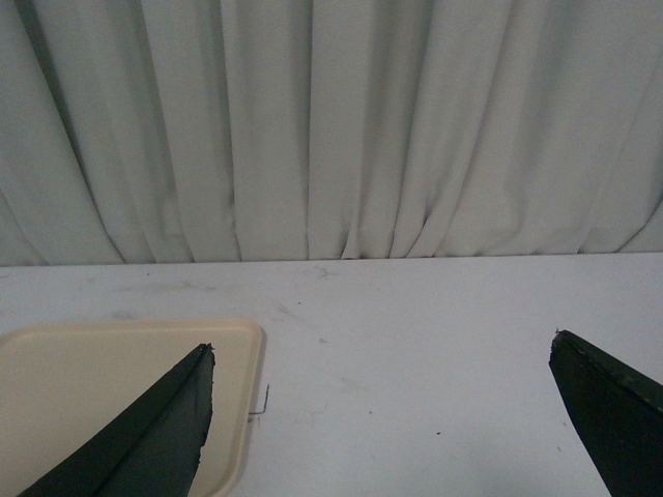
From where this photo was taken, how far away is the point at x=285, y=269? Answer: 62.4 centimetres.
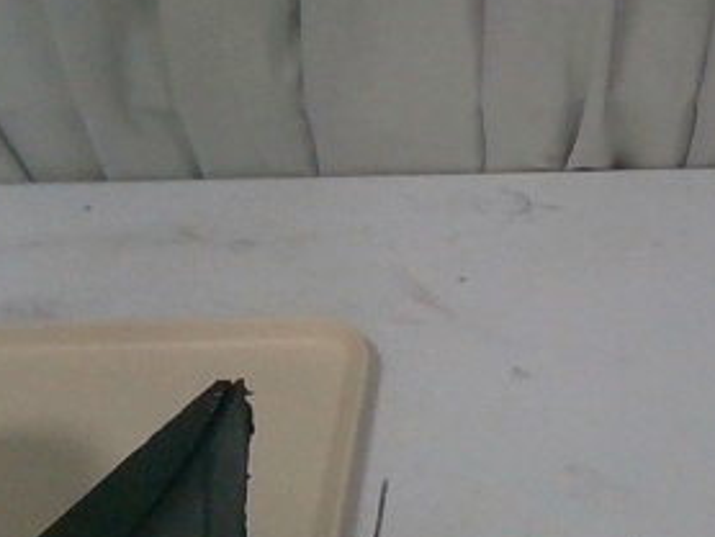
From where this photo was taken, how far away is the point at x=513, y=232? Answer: 58.6 centimetres.
